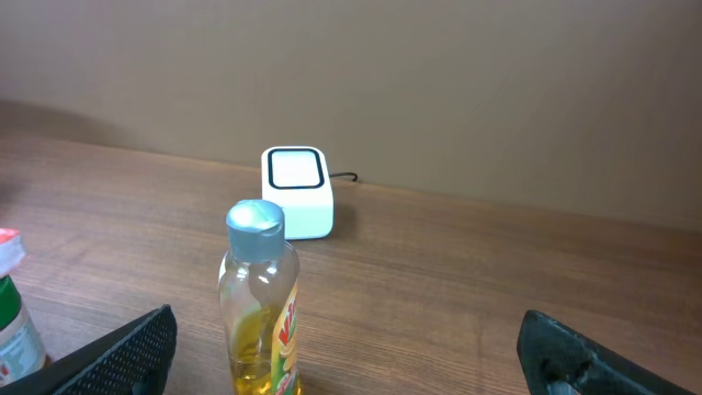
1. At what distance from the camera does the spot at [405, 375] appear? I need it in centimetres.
About 29.2 centimeters
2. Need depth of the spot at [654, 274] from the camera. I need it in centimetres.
About 44.2 centimeters
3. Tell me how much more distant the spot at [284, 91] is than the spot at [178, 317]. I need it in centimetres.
About 27.6 centimeters
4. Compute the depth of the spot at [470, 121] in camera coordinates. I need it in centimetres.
About 56.2 centimeters
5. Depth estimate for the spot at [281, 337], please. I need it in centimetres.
About 21.0 centimeters
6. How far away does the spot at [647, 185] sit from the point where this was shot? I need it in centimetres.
About 54.6 centimeters
